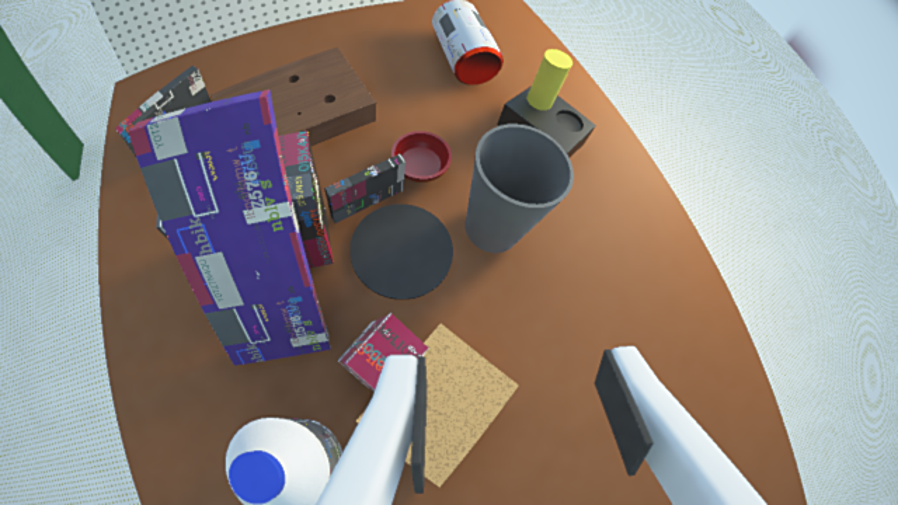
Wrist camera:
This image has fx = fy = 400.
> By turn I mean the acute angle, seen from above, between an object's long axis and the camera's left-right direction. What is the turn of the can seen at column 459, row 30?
74 deg
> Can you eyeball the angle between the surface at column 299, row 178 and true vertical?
90 deg
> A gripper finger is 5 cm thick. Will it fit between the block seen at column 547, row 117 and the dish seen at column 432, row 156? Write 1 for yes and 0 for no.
1
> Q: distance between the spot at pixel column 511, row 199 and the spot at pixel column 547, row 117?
20 cm
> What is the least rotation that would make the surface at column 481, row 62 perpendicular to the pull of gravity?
90 deg
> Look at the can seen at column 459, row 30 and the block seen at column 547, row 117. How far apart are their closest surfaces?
5 cm
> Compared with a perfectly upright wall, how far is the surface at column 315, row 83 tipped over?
90 deg
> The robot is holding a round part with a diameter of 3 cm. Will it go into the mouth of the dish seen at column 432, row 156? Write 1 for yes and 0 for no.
1
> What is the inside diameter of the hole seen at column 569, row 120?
4 cm
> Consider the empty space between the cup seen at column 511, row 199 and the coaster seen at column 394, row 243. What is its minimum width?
2 cm
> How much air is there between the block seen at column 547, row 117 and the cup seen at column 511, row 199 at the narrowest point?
8 cm
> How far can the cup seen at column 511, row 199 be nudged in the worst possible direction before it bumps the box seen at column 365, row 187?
7 cm
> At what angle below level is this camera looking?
65 deg
